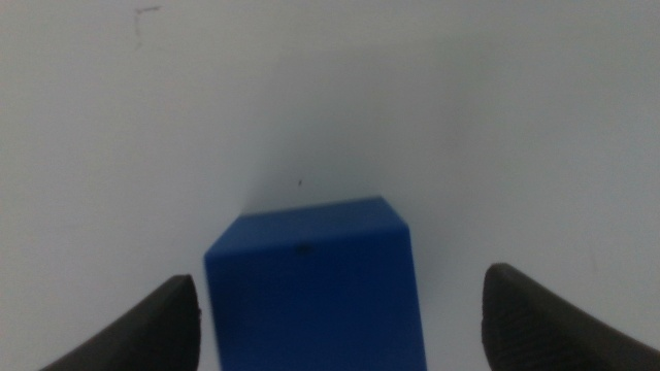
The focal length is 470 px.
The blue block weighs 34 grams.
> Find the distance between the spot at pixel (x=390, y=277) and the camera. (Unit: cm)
Roughly 13.2cm
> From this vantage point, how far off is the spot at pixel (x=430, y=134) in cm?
Roughly 16.6cm
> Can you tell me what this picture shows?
A blue block sits on a pale, plain surface between two dark gripper fingers.
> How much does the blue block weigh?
The blue block weighs 34 grams.
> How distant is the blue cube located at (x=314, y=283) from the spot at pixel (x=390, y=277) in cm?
Roughly 2.2cm
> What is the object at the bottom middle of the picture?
A blue block
